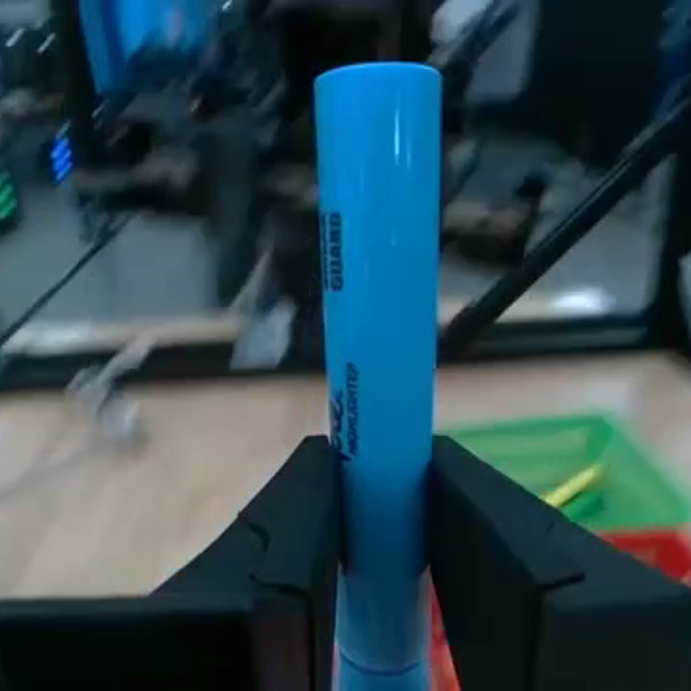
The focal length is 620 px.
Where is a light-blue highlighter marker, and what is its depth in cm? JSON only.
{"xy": [379, 98], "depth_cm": 7.4}
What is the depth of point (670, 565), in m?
0.324
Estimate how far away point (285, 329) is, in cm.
67.5
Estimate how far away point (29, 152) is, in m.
5.316
